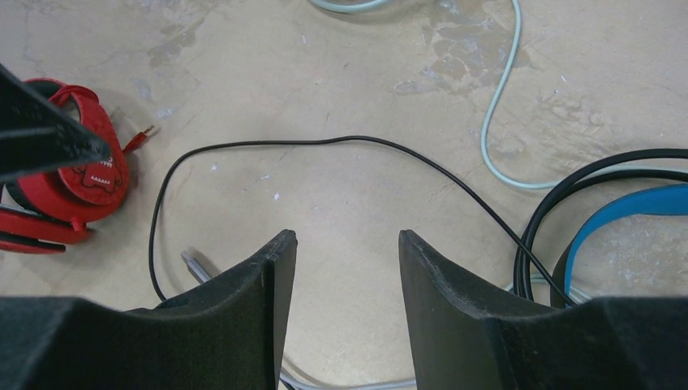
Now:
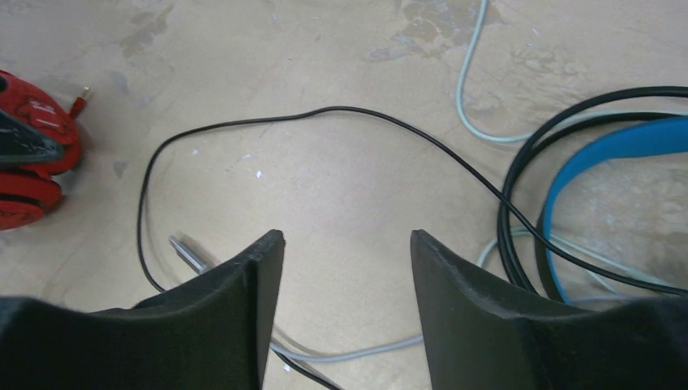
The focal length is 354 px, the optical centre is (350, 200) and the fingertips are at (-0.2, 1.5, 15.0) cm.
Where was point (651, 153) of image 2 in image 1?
[674, 213]
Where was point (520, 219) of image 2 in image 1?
[535, 265]
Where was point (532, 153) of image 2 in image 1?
[554, 202]
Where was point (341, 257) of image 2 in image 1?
[354, 288]
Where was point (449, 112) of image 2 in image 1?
[473, 152]
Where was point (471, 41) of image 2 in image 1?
[500, 83]
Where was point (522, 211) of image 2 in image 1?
[538, 257]
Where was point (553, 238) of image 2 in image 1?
[571, 289]
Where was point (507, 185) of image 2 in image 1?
[528, 232]
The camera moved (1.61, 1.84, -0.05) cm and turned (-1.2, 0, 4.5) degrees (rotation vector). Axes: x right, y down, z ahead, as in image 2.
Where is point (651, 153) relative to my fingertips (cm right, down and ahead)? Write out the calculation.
In image 1: (674, 213)
Lens distortion: small
With the camera's turn undone = (674, 213) rotated by (1.2, 0, -4.5) degrees = (674, 180)
Shift in y = 180 - 153 = 27 px
Pixels from centre = 180 - 200 = -20 px
Depth = (focal length * move down - pixels from centre * move ahead) / shift = (354 * 1.84 - (-20) * (-0.05)) / 27 = (651.36 - 1) / 27 = 650.36 / 27 = 24.1 cm
Right of the camera ≈ 20.8 cm
Down from the camera ≈ -3.2 cm
Offset = (right, down, depth) - fingertips = (20.8, -3.2, 24.1) - (-0.2, 1.5, 15.0) = (21.0, -4.7, 9.1) cm
Between the fingers? no
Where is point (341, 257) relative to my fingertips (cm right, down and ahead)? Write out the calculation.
In image 1: (354, 288)
Lens distortion: small
With the camera's turn undone = (354, 288) rotated by (1.2, 0, -4.5) degrees = (361, 280)
Shift in y = 280 - 257 = 23 px
Pixels from centre = 280 - 200 = 80 px
Depth = (focal length * move down - pixels from centre * move ahead) / shift = (354 * 1.84 - 80 * (-0.05)) / 23 = (651.36 - (-4)) / 23 = 655.36 / 23 = 28.5 cm
Right of the camera = (x - centre x) * depth / focal length = (341 - 350) * 28.5 / 354 = -0.7 cm
Down from the camera = (y - centre y) * depth / focal length = (257 - 200) * 28.5 / 354 = 4.6 cm
Offset = (right, down, depth) - fingertips = (-0.7, 4.6, 28.5) - (-0.2, 1.5, 15.0) = (-0.5, 3.1, 13.5) cm
Between the fingers? no
